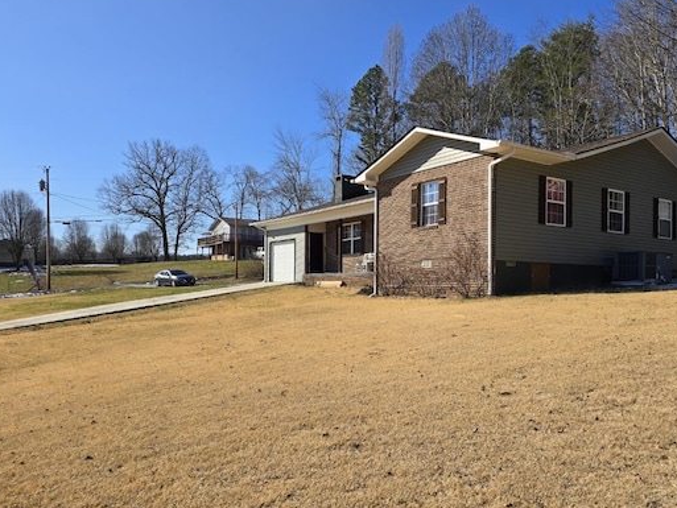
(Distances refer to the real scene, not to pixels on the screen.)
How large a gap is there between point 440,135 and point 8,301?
22651 mm

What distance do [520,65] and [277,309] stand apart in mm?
24882

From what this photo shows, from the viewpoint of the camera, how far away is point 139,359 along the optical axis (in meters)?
8.65

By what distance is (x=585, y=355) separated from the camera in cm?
575

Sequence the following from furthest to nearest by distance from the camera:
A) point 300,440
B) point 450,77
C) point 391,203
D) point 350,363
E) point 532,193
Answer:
point 450,77
point 391,203
point 532,193
point 350,363
point 300,440

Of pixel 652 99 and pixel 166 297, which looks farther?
pixel 652 99

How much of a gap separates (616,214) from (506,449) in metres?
14.0

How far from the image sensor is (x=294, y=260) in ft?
81.8

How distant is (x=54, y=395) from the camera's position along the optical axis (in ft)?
21.5

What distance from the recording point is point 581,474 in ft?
9.99

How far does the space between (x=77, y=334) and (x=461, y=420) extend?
37.3 feet

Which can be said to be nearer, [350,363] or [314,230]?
[350,363]

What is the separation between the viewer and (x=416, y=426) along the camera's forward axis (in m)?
4.11

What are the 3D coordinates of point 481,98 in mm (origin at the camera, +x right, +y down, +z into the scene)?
(8762, -9517, 32238)

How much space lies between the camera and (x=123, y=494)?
3440 millimetres

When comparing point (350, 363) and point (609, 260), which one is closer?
point (350, 363)

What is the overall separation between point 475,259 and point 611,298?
11.7 ft

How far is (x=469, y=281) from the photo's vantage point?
13.6m

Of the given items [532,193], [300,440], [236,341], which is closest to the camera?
[300,440]

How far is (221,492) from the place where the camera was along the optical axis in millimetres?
3312

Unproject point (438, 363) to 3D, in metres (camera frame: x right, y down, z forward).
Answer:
(1.20, 1.31, 6.18)

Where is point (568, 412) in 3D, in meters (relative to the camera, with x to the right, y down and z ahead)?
(1.84, 1.27, 4.08)

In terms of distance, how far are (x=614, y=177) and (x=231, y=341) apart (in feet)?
39.8
